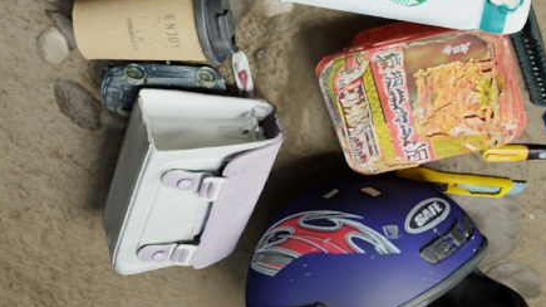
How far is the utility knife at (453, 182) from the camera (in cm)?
128.0
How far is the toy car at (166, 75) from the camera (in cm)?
112.8
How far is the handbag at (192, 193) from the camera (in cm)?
115.9
